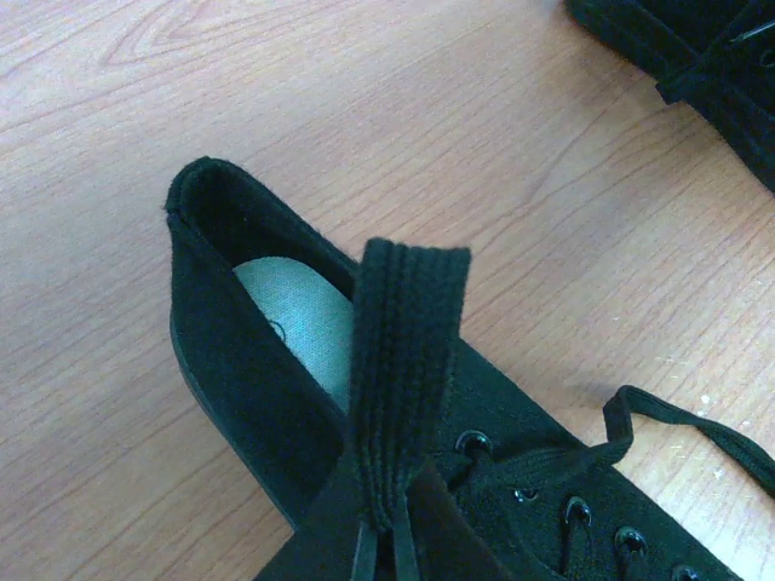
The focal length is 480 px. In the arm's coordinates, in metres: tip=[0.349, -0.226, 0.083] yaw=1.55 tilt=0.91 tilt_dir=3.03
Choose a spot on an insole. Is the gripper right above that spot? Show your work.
Insole: pixel (305, 309)
Spot straight below the gripper: (386, 463)
Gap right in the picture ≈ -0.023 m
Gap up in the picture ≈ 0.058 m
Picture right, in the arm's axes = (cos(yaw), sin(yaw)) = (cos(1.55), sin(1.55)) = (0.021, 1.000)
Picture up, in the arm's axes = (-sin(yaw), cos(yaw)) = (-1.000, 0.021)
Move = gap right × picture right + gap up × picture up = -0.023 × (0.021, 1.000) + 0.058 × (-1.000, 0.021) = (-0.058, -0.022) m
Target = tip + move = (0.349, -0.226) + (-0.058, -0.022) = (0.291, -0.248) m
Length of the move = √((-0.058)² + (-0.022)²) = 0.062 m
Lined up (within 0.02 m)? 0.062 ≥ 0.02, so no
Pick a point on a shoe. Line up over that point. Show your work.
Shoe: pixel (709, 51)
Spot straight below the gripper: (386, 463)
Gap right in the picture ≈ 0.157 m
Gap up in the picture ≈ 0.190 m
Picture right, in the arm's axes = (cos(yaw), sin(yaw)) = (cos(1.55), sin(1.55)) = (0.021, 1.000)
Picture up, in the arm's axes = (-sin(yaw), cos(yaw)) = (-1.000, 0.021)
Move = gap right × picture right + gap up × picture up = 0.157 × (0.021, 1.000) + 0.190 × (-1.000, 0.021) = (-0.187, 0.161) m
Target = tip + move = (0.349, -0.226) + (-0.187, 0.161) = (0.162, -0.065) m
Length of the move = √((-0.187)² + 0.161²) = 0.247 m
Already lined up (within 0.02 m)? 0.247 ≥ 0.02, so no
